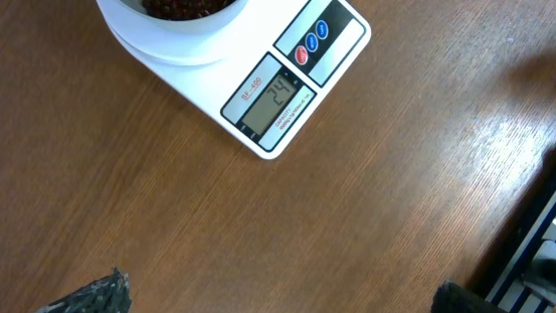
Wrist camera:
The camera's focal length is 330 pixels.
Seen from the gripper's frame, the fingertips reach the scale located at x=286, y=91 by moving 0cm right, 2cm up and 22cm forward.
